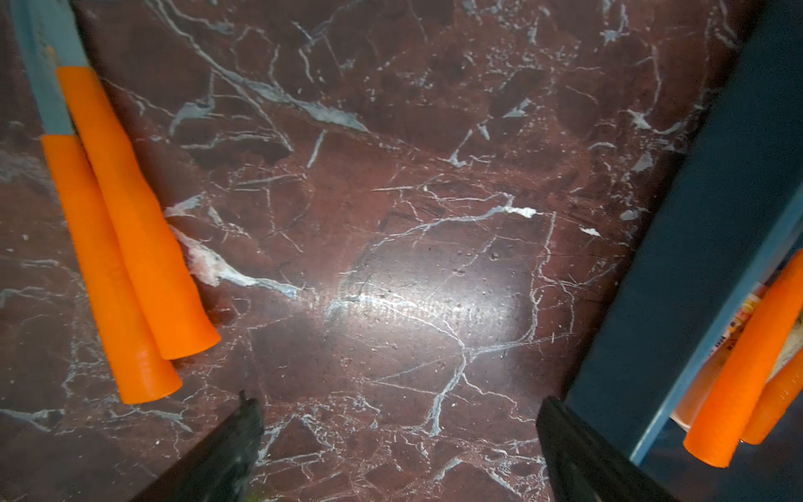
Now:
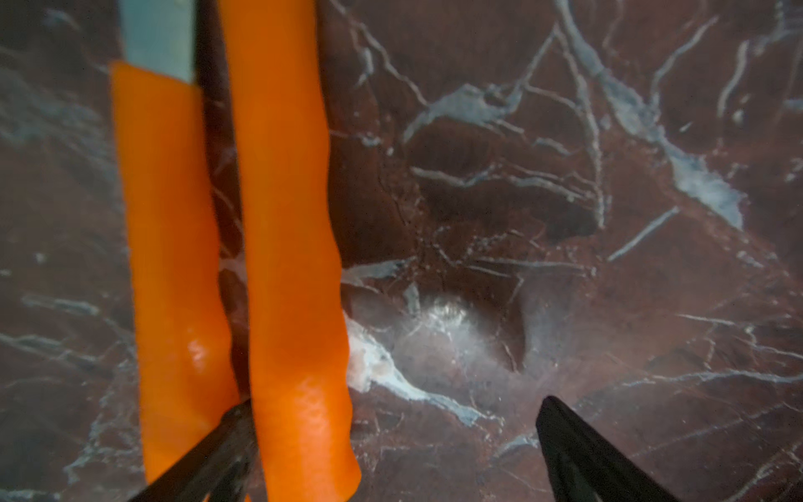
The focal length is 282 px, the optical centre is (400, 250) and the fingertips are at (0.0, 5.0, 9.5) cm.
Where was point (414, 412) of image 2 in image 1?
[254, 295]
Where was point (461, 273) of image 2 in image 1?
[233, 194]
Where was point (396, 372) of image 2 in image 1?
[229, 267]
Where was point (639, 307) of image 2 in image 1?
[346, 191]
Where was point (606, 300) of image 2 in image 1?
[323, 191]
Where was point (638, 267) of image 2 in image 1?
[328, 167]
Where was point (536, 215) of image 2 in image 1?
[253, 153]
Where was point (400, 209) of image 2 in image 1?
[185, 168]
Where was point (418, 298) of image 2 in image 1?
[218, 215]
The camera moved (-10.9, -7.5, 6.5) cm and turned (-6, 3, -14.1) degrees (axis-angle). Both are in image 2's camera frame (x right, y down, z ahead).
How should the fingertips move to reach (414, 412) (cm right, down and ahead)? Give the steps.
In image 1: (254, 295)
Lens distortion: small
Without the rotation = (254, 295) rotated by (6, -3, 14.1) degrees = (232, 227)
Parallax in y = 227 - 412 = -185 px
Pixels from centre = 227 - 250 = -23 px
Depth = (focal length * move down - pixels from centre * move ahead) / parallax = (282 * (-7.5) - (-23) * 6.5) / (-185) = (-2115 - (-149.5)) / (-185) = -1965.5 / (-185) = 10.6 cm
Right of the camera: about 0.5 cm
Down from the camera: about 5.7 cm
From the fingertips = (right, down, depth) - fingertips = (0.5, 5.7, 10.6) - (0.0, 5.0, 9.5) = (0.5, 0.7, 1.1) cm
Would the fingertips close on that exact spot? maybe
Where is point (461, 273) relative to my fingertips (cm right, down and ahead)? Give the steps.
In image 1: (233, 194)
Lens distortion: small
Without the rotation = (233, 194) rotated by (6, -3, 14.1) degrees = (230, 116)
Parallax in x = 230 - 461 = -231 px
Pixels from centre = 230 - 400 = -170 px
Depth = (focal length * move right - pixels from centre * move ahead) / parallax = (282 * (-10.9) - (-170) * 6.5) / (-231) = (-3073.8 - (-1105)) / (-231) = -1968.8 / (-231) = 8.5 cm
Right of the camera = (x - centre x) * depth / focal length = (461 - 400) * 8.5 / 282 = 1.8 cm
Down from the camera = (y - centre y) * depth / focal length = (273 - 250) * 8.5 / 282 = 0.7 cm
From the fingertips = (right, down, depth) - fingertips = (1.8, 0.7, 8.5) - (0.0, 5.0, 9.5) = (1.8, -4.3, -1.0) cm
Would the fingertips close on that exact spot? no
